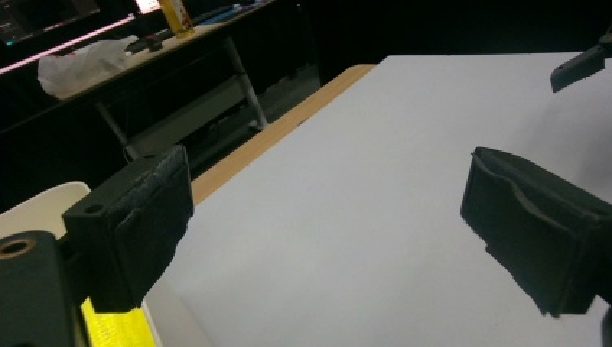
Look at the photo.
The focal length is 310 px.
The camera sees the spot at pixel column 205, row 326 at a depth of 10.9 inches.
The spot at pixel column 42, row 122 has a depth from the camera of 33.7 inches.
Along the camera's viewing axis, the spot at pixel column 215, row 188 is 18.7 inches out.
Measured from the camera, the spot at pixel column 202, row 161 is 76.3 inches away.
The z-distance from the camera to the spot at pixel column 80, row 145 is 52.7 inches.
